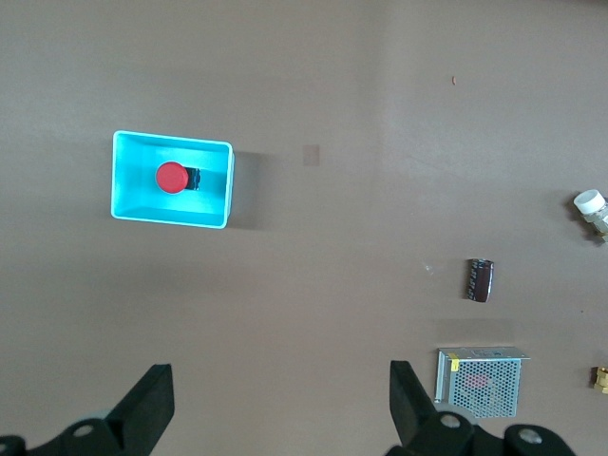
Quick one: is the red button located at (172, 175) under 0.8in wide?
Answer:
No
